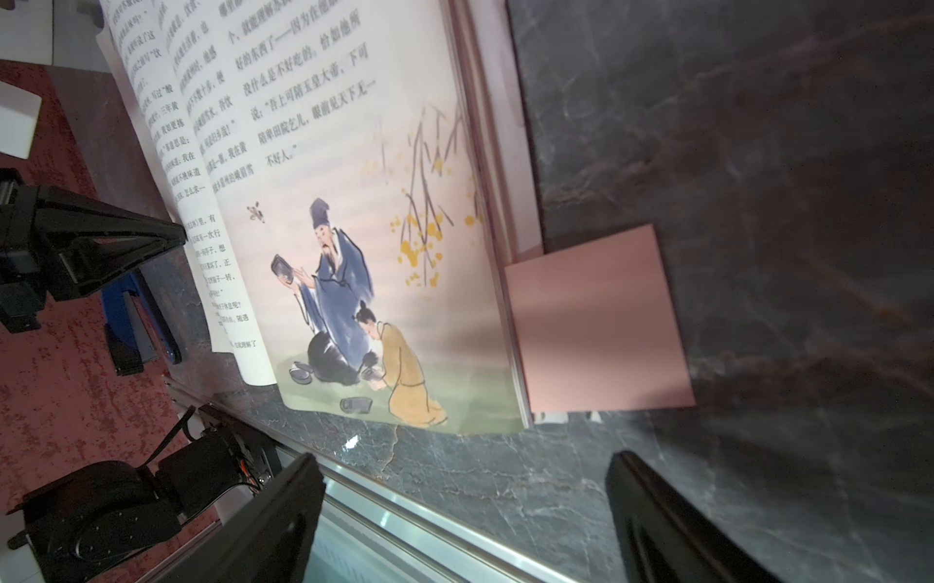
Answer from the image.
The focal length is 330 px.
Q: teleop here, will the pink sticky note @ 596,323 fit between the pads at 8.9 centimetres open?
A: yes
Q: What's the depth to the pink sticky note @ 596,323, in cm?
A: 10.4 centimetres
